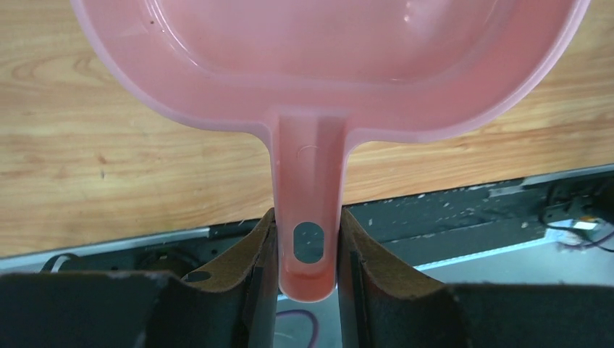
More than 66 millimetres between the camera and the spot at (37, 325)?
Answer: no
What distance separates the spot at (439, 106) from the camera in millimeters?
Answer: 104 millimetres
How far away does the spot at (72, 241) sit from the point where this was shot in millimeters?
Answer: 308 millimetres
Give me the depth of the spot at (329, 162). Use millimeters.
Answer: 110 millimetres
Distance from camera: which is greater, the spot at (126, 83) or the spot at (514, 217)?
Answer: the spot at (514, 217)
